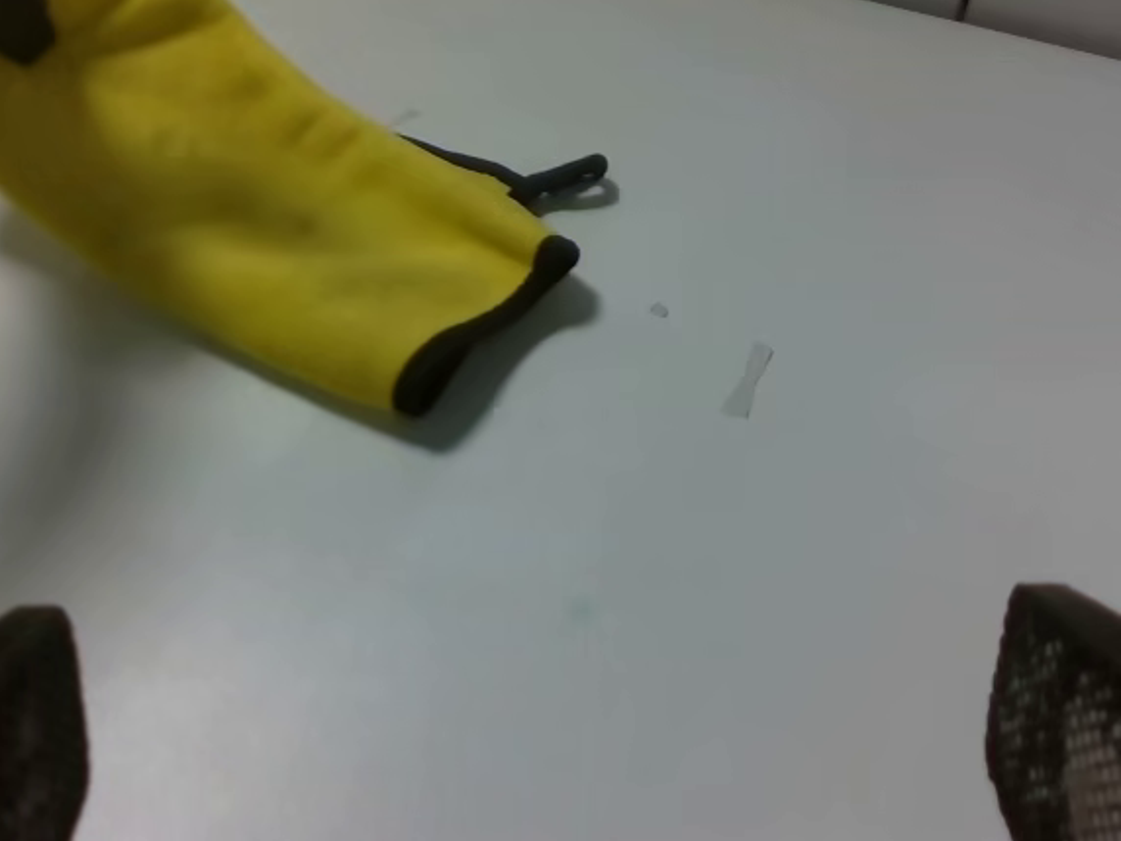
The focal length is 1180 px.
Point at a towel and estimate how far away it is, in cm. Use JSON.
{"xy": [240, 202], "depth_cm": 49.5}
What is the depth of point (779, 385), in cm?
47.6
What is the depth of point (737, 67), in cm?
61.8
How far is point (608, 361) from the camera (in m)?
0.488
